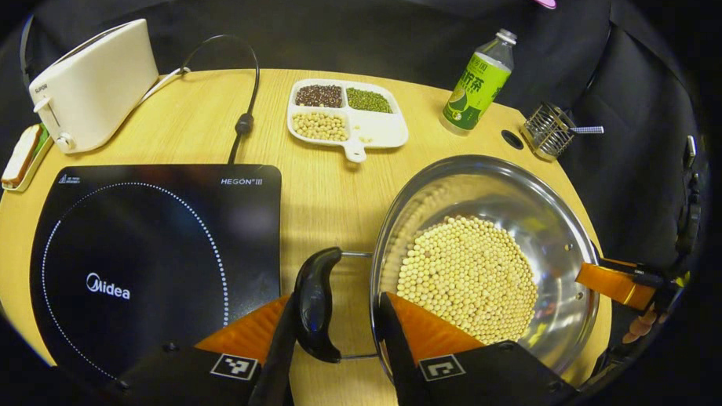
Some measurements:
Q: the depth at the table seen at <326, 196>? Give it in mm. Answer in JSON.
A: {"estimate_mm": 237}
Q: Depth to the induction cooktop seen at <159, 259>, please. Give it in mm. Answer in JSON.
A: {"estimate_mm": 125}
Q: Estimate, in the real 3D scene, the distance from the table seen at <326, 196> to the induction cooktop seen at <159, 259>. Give it in mm. Answer in JSON.
A: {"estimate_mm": 160}
Q: whats closer to the camera point <479, 243> or point <147, 203>
Answer in JSON.
A: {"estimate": "point <147, 203>"}
Q: Checking: how far is point <390, 34> from my camera right now? Give it in mm. Answer in JSON.
A: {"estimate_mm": 422}
